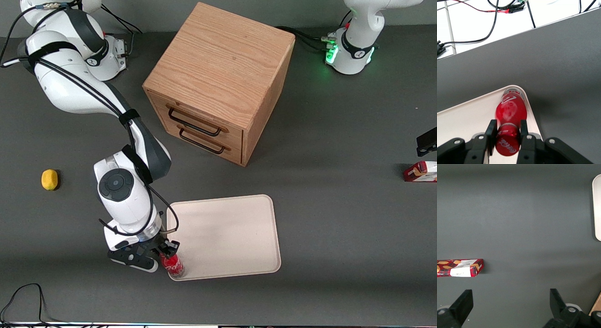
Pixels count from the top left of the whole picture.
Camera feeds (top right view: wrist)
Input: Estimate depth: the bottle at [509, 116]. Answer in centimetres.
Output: 16.9 cm
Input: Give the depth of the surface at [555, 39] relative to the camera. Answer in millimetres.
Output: 331 mm
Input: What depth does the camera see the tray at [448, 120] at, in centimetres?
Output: 32.5 cm
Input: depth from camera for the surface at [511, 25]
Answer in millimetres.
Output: 364 mm
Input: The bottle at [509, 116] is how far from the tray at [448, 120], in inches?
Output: 9.2 in
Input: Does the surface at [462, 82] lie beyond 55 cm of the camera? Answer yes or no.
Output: No
